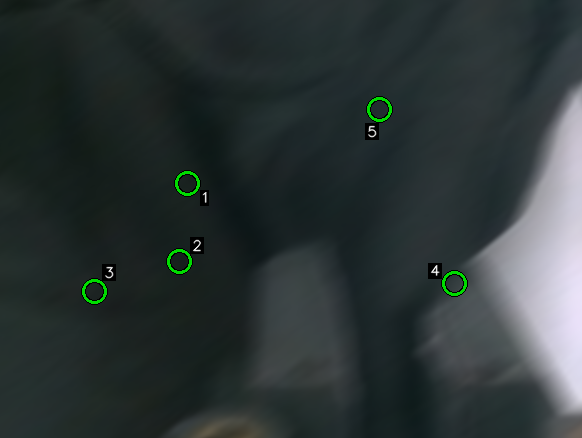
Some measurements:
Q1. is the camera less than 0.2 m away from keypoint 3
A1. yes

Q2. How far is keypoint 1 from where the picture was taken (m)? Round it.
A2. 0.16

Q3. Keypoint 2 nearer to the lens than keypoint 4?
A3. no

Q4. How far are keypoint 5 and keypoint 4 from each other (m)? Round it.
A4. 0.04

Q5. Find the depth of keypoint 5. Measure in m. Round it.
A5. 0.13

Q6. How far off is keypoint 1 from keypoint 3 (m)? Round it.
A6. 0.03

